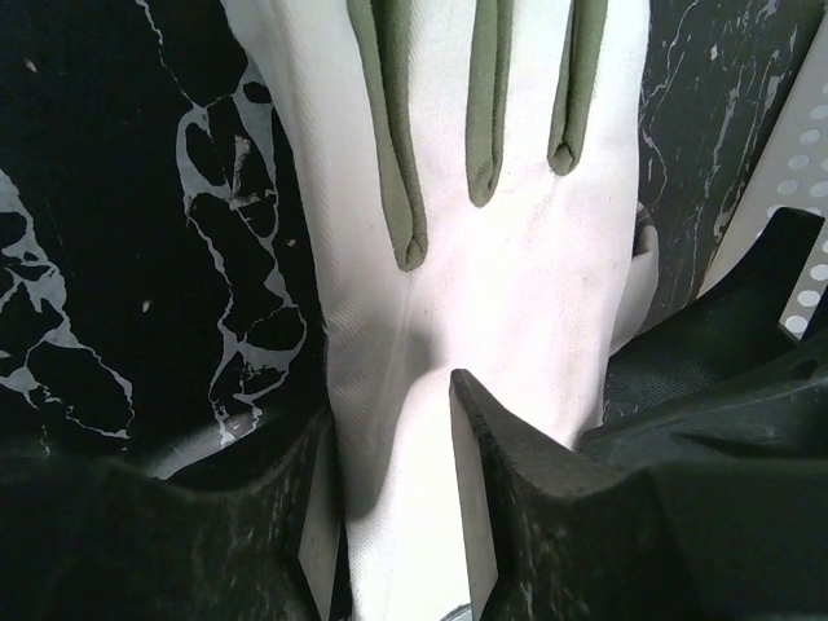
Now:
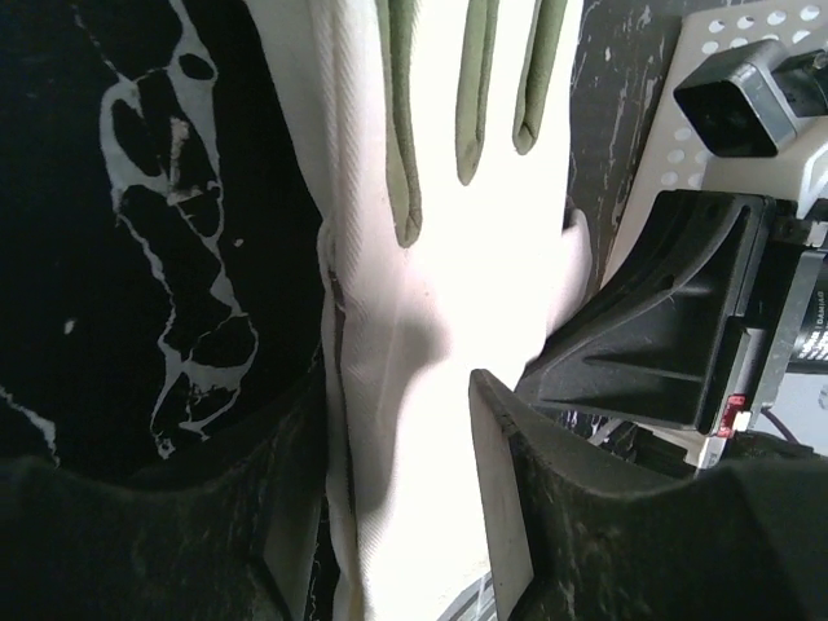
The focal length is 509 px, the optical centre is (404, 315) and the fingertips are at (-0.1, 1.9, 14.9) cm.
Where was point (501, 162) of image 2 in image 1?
[534, 182]
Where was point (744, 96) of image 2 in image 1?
out of view
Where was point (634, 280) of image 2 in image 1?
[726, 298]
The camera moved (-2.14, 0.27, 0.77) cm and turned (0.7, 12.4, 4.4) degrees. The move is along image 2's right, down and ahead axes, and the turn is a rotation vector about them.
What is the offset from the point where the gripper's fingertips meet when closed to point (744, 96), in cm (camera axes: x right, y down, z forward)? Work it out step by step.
Same point in image 1: out of view, so can't triangulate
Depth by eye ≈ 20.4 cm
Right of the camera ≈ 13.9 cm
Down from the camera ≈ -8.9 cm
From the fingertips = (right, down, depth) - fingertips = (13.9, -8.9, 20.4) - (-0.1, 1.9, 14.9) = (14.0, -10.8, 5.5) cm
Would the fingertips close on that exact spot? no
